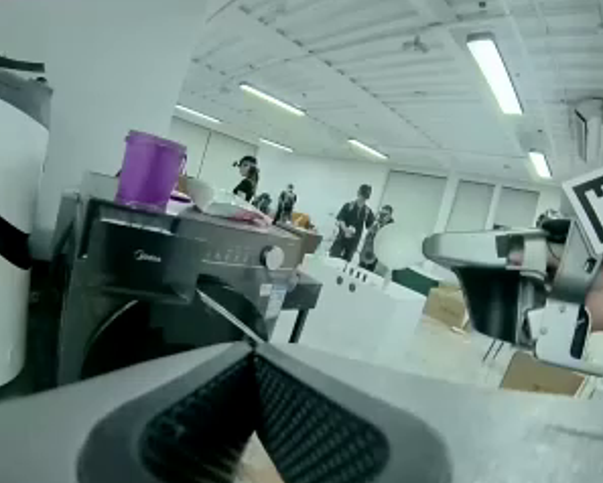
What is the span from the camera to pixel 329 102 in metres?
4.286

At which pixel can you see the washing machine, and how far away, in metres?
(171, 279), 0.512 metres

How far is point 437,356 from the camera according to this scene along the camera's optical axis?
3.415m

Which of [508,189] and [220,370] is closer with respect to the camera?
[220,370]

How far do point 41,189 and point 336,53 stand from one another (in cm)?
299.7

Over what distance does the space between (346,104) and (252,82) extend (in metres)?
1.433

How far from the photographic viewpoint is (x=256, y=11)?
2.365 metres

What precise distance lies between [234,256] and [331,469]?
702 mm

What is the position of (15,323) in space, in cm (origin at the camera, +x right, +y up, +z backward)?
(-73.8, -25.4, -60.2)

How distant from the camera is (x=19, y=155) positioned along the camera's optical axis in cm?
50.5

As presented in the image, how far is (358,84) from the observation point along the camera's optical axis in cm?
349.7

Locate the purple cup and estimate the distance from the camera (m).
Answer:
(153, 165), 0.651 m

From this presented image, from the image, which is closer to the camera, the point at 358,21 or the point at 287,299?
the point at 287,299

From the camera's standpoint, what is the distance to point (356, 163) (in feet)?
20.569

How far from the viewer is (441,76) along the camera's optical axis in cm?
273.5

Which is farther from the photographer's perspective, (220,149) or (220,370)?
(220,149)

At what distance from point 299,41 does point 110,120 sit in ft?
7.113

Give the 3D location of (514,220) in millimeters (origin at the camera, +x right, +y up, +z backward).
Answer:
(3876, 272, -5176)

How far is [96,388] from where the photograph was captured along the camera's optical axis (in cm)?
7.1
